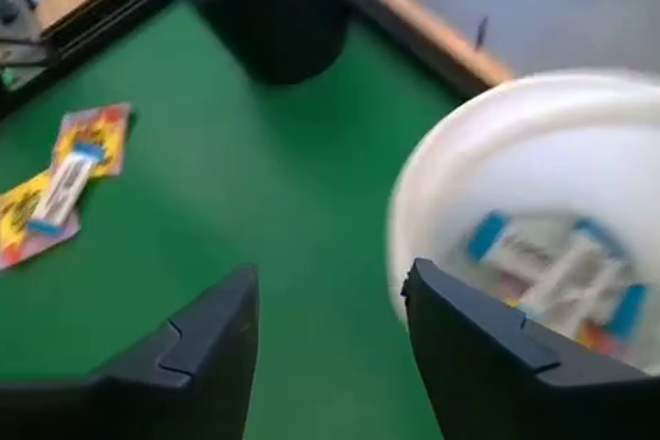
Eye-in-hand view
<question>Along the hand's own axes, what displacement gets it to the white bucket at column 603, row 146?</question>
<answer>Right: 14.2 cm / up: 0.3 cm / forward: 12.4 cm</answer>
